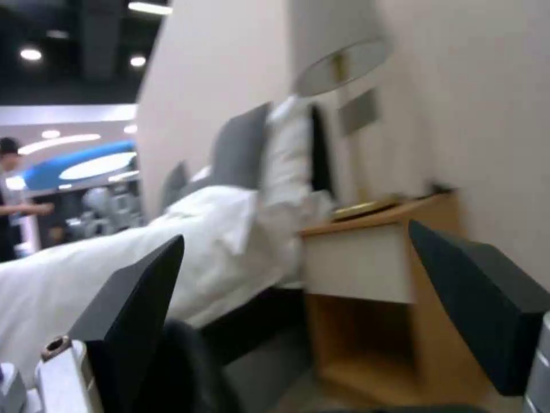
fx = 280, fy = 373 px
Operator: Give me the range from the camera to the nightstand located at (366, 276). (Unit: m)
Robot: 0.738
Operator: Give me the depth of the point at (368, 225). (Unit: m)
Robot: 0.712
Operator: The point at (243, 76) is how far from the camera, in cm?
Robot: 168.4
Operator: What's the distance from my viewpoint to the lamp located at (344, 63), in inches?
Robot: 34.4
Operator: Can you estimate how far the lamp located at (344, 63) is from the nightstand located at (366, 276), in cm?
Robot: 48.7
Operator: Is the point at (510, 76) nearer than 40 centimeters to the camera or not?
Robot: no
